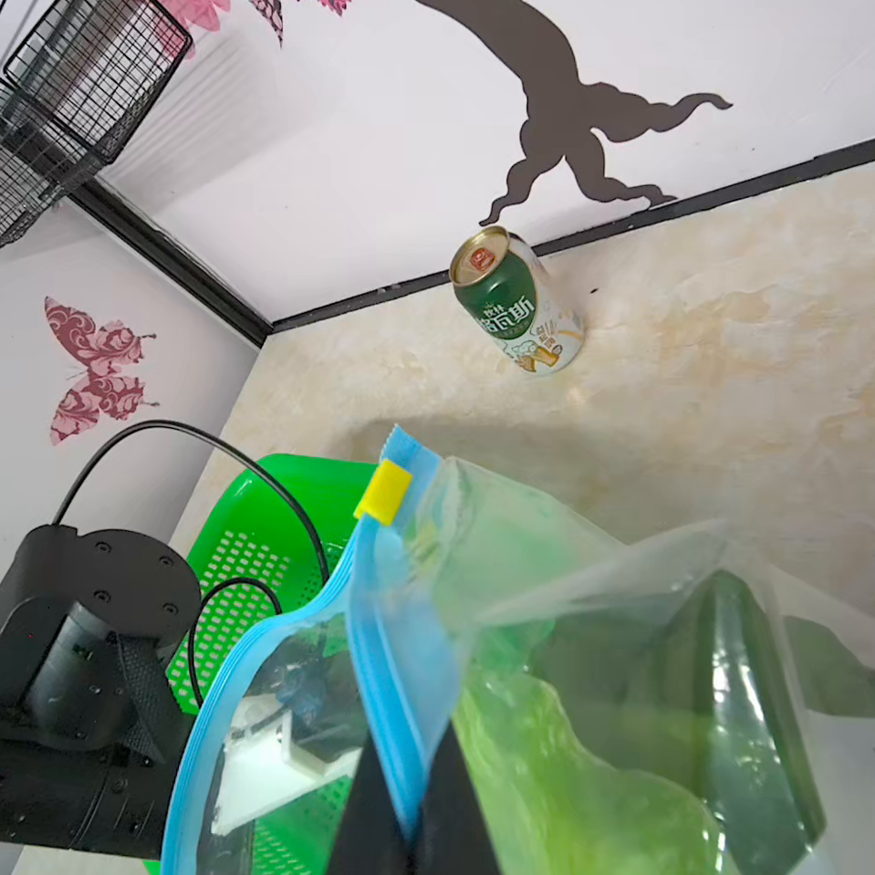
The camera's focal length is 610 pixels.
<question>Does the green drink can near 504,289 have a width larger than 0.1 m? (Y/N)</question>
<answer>N</answer>
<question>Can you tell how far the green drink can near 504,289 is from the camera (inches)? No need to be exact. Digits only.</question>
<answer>18</answer>
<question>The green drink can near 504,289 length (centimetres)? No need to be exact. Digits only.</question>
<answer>12</answer>
